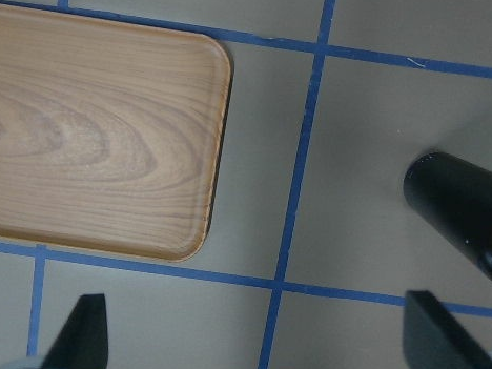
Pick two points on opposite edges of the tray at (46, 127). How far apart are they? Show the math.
Actual span: about 22.4 cm
Opposite edges: (35, 240), (69, 14)
Span in the image = sqrt((69 - 35)^2 + (240 - 14)^2) = 229 px
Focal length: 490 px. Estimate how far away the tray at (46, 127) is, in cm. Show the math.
Depth = focal length * actual span / span in the image = 490 * 22.4 / 229 = 47.9 cm
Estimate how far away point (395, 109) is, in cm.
46.7
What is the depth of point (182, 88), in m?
0.46
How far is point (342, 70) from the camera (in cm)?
46.1
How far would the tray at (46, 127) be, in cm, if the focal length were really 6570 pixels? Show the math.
Depth = focal length * actual span / span in the image = 6570 * 22.4 / 229 = 642.7 cm
